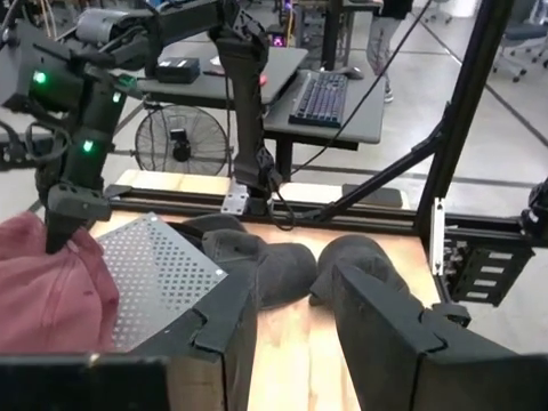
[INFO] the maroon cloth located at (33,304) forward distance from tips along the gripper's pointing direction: 226 millimeters.
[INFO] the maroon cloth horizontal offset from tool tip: Left: 244 millimeters.
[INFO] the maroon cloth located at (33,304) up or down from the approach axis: Down.
